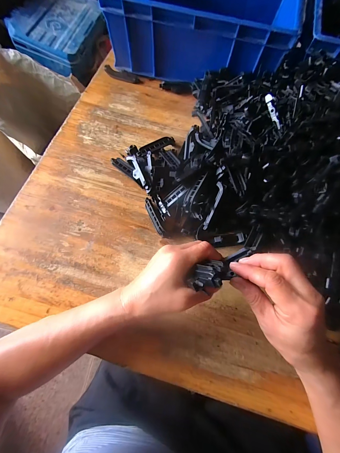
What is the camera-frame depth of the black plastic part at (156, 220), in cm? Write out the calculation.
Edges: (146, 197), (164, 236)
Physical size across the view ≈ 6.8 cm
Apparent size = √((164 - 146)² + (236 - 197)²) = 43 px
Focal length ≈ 210 px
Distance = focal length × physical size / apparent size = 210 × 6.8 / 43 = 33.2 cm
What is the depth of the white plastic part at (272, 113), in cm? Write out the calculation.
Edges: (268, 93), (278, 130)
Physical size across the view ≈ 5.4 cm
Apparent size = √((278 - 268)² + (130 - 93)²) = 38 px
Distance = focal length × physical size / apparent size = 210 × 5.4 / 38 = 29.8 cm
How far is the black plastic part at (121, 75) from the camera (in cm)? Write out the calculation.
Edges: (104, 68), (143, 82)
Physical size across the view ≈ 8.8 cm
Apparent size = √((143 - 104)² + (82 - 68)²) = 41 px
Distance = focal length × physical size / apparent size = 210 × 8.8 / 41 = 45.1 cm
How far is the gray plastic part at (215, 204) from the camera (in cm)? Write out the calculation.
Edges: (221, 183), (205, 230)
Physical size across the view ≈ 7.5 cm
Apparent size = √((221 - 205)² + (230 - 183)²) = 50 px
Distance = focal length × physical size / apparent size = 210 × 7.5 / 50 = 31.5 cm
